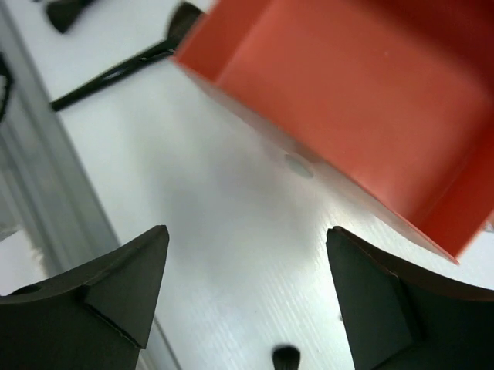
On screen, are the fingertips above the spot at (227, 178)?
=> No
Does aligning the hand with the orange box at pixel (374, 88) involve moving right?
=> Yes
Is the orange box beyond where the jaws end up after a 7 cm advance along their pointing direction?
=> Yes
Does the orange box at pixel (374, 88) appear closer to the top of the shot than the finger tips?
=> Yes
